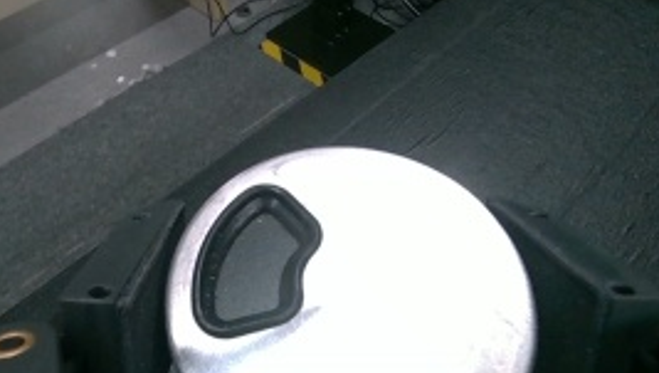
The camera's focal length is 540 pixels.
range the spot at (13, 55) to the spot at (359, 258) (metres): 2.0
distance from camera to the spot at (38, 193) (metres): 1.4
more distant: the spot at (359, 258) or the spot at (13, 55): spot at (13, 55)
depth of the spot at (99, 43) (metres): 1.8
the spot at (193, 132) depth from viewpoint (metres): 1.6
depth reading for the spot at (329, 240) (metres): 0.1
